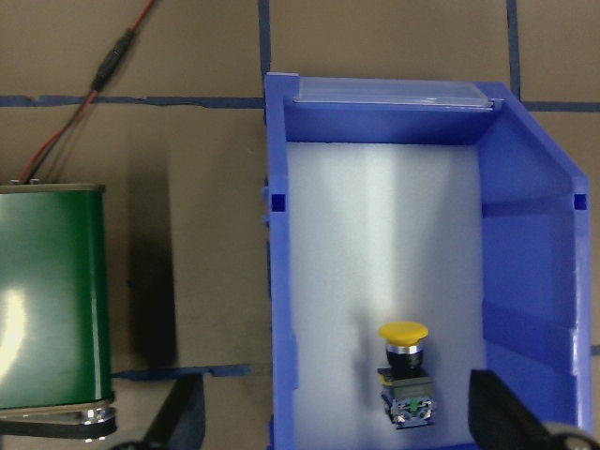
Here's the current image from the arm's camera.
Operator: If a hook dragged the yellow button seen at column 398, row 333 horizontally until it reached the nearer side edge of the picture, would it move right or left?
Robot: Right.
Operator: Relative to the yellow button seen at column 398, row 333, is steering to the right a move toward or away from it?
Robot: Toward.
